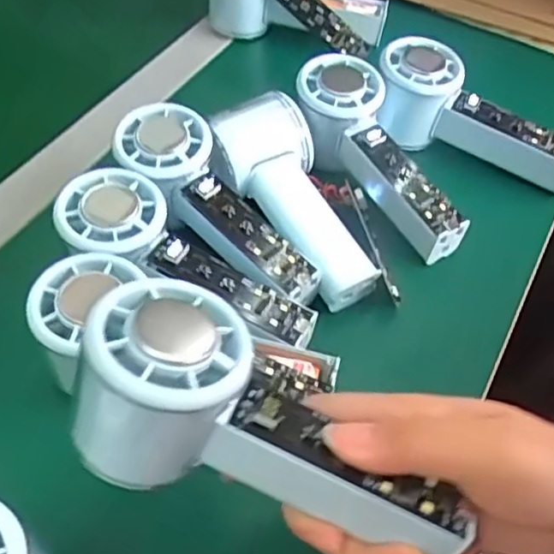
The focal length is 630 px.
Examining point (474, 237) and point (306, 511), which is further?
point (474, 237)

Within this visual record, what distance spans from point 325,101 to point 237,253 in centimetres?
11.9

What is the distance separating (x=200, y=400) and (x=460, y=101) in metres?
0.316

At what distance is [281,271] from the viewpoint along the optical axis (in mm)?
350

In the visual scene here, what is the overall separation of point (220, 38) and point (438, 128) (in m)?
0.211

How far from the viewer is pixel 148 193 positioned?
353mm

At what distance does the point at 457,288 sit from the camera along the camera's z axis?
0.391m

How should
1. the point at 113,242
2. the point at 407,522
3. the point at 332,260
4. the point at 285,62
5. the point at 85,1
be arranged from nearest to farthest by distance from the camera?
1. the point at 407,522
2. the point at 113,242
3. the point at 332,260
4. the point at 285,62
5. the point at 85,1

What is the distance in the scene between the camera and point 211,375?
22.3 cm

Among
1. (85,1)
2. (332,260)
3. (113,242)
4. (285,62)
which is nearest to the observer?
(113,242)

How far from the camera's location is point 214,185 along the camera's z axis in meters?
0.370

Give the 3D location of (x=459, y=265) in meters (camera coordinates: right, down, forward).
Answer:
(0.118, -0.007, 0.404)

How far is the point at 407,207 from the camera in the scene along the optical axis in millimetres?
386

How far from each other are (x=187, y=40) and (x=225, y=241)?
0.867ft

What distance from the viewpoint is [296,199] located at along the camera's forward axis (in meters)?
0.383

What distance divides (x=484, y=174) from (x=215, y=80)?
0.835ft

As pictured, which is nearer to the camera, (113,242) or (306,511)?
(306,511)

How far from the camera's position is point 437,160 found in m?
0.449

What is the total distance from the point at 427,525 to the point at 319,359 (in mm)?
117

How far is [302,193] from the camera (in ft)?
1.262

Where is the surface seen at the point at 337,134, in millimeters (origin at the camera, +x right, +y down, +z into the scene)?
(40, -93, 412)

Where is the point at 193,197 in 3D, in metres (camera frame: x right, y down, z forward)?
(-0.048, -0.046, 0.370)

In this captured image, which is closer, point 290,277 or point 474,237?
point 290,277
